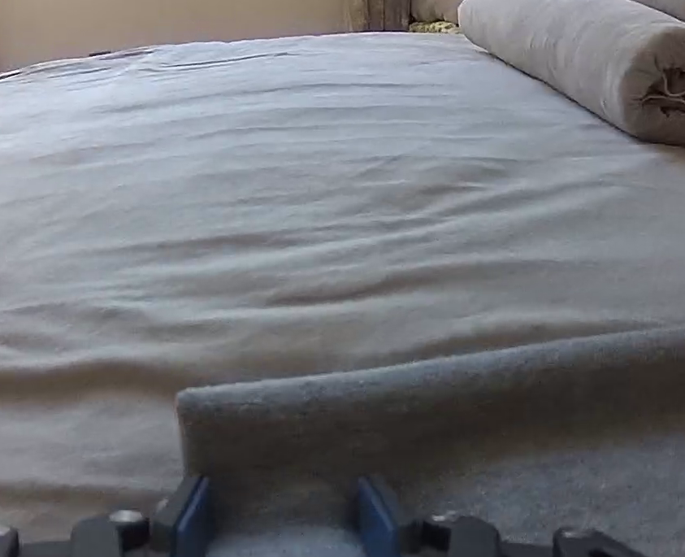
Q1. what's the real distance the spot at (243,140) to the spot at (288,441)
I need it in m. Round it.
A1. approx 0.40 m

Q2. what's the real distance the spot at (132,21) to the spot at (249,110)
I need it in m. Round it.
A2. approx 1.77 m

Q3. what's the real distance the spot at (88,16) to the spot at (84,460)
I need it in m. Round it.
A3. approx 2.26 m

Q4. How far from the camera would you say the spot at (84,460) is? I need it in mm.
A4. The spot at (84,460) sits about 186 mm away.

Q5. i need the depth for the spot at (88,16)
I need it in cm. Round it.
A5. 199 cm from the camera.

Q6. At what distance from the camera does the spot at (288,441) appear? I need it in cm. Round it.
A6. Maybe 16 cm.

